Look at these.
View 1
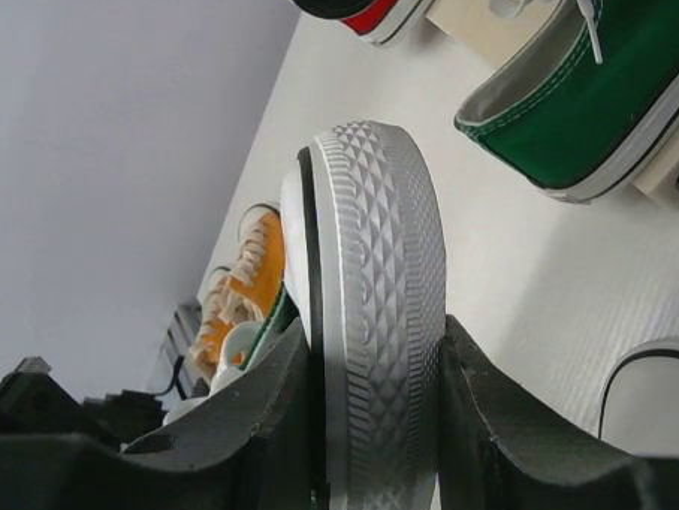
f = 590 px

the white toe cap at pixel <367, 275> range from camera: 0.12 m
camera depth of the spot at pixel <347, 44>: 0.65 m
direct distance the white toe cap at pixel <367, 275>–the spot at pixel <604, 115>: 0.17 m
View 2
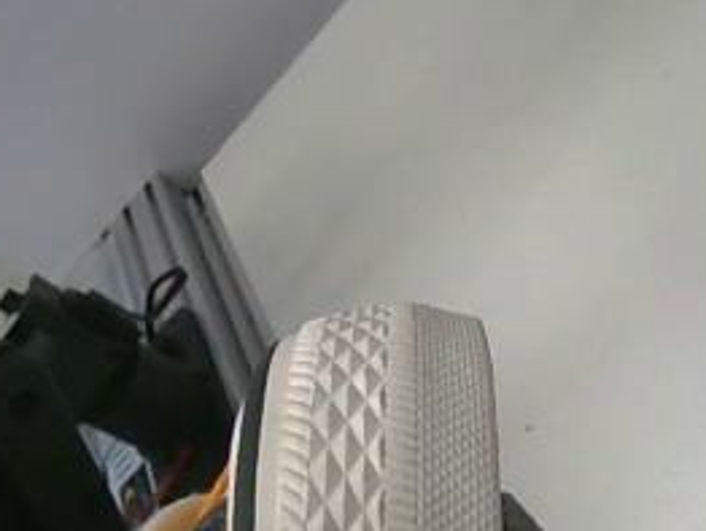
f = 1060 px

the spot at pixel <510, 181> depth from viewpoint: 0.60 m
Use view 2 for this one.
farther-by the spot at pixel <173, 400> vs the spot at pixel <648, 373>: 0.21 m
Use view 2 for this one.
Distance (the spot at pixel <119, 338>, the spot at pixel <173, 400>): 0.06 m
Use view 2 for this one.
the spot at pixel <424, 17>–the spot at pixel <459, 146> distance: 0.15 m
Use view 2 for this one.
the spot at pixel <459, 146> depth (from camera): 0.65 m
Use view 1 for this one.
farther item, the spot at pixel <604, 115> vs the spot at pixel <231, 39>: the spot at pixel <231, 39>
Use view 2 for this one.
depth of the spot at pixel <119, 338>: 0.64 m
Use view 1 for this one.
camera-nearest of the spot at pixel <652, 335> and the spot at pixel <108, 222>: the spot at pixel <652, 335>
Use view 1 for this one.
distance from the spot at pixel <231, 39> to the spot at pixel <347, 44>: 0.25 m
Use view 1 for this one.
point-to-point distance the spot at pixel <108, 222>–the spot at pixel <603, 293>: 0.72 m
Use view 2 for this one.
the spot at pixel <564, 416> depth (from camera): 0.48 m
